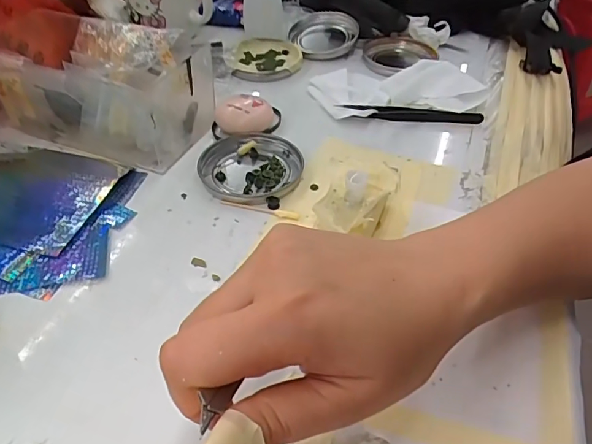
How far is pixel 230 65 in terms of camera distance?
1.574 feet

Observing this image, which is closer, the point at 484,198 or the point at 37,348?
the point at 37,348

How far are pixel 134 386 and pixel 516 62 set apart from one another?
0.477 m

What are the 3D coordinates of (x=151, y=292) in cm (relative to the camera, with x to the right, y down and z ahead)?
(-8.7, 4.2, 28.5)

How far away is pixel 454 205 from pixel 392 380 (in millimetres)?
205

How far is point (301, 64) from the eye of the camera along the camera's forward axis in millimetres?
495

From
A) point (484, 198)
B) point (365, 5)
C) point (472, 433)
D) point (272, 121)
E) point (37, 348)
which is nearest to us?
point (472, 433)

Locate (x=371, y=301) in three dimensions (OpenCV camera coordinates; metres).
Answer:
(0.027, 0.028, 0.167)

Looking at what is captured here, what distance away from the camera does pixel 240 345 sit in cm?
15.2

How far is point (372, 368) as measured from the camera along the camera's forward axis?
0.539 ft

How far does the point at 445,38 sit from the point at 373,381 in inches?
18.93

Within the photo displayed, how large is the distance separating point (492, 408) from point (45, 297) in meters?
0.256

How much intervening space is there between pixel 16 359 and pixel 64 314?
3.3 cm

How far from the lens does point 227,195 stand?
34.5 cm

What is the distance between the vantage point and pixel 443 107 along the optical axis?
1.414 feet

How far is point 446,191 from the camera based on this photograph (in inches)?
14.02

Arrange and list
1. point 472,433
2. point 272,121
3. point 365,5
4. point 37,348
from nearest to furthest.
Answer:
point 472,433 < point 37,348 < point 272,121 < point 365,5

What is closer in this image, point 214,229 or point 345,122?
point 214,229

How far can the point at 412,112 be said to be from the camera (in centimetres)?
41.8

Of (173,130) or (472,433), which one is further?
(173,130)

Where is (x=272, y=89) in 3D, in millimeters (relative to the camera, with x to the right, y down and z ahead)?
(-23, -128, 457)

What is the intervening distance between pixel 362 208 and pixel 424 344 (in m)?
0.125

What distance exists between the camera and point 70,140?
1.277ft
